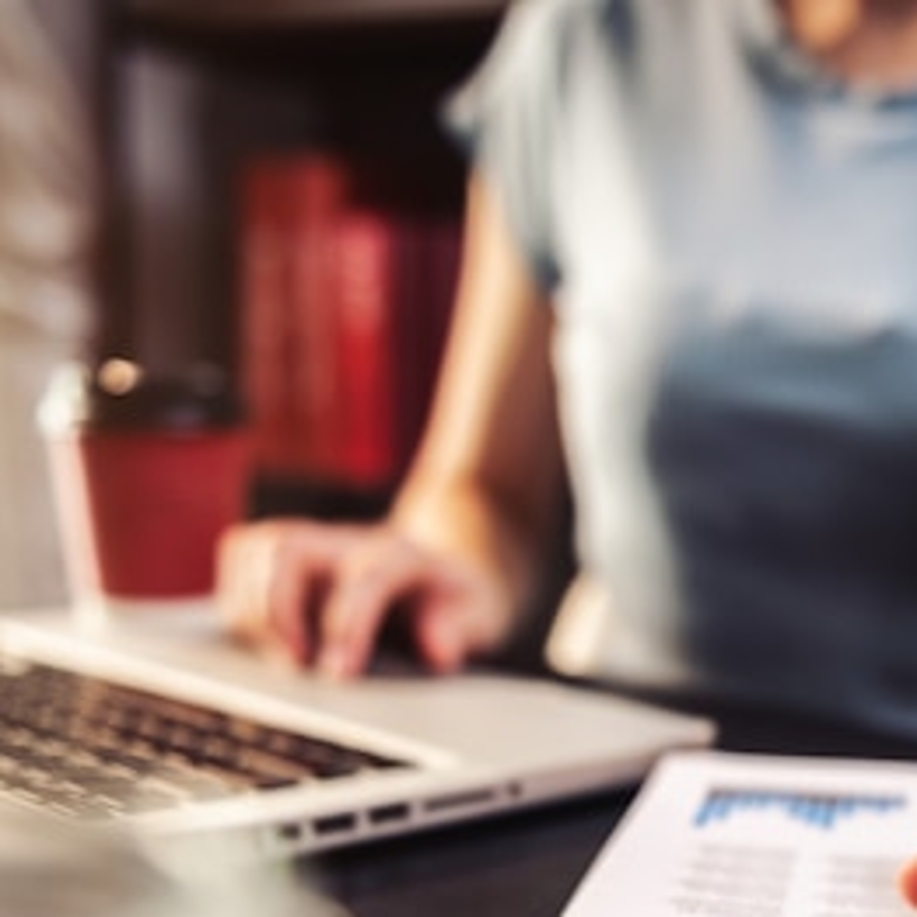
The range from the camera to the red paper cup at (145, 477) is 108.8 centimetres.
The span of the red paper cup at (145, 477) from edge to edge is 9.1 centimetres.
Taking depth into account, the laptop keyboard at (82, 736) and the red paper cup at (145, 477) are 23.6 centimetres apart.
